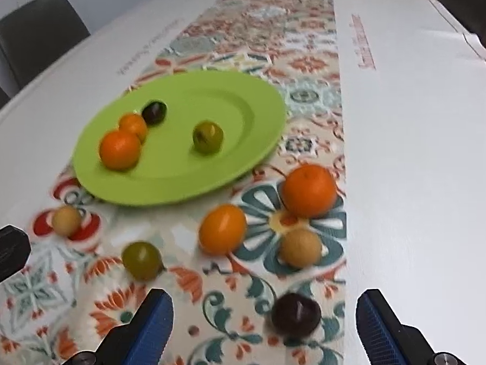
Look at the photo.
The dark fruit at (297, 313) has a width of 3 centimetres.
